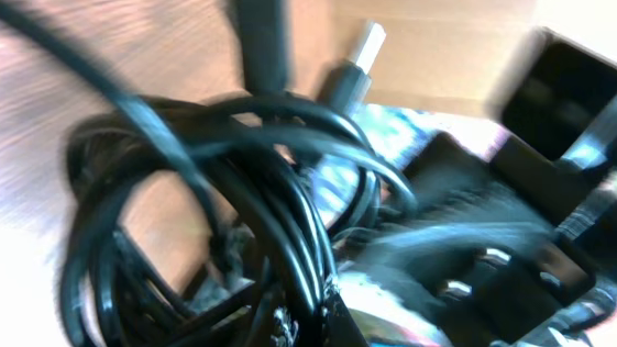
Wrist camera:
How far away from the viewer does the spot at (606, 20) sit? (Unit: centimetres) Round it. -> 64 centimetres, roughly.
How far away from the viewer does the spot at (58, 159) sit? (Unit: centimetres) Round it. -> 28 centimetres, roughly.
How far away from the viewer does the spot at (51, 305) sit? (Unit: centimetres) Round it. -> 29 centimetres, roughly.
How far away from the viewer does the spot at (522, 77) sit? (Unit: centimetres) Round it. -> 15 centimetres, roughly.
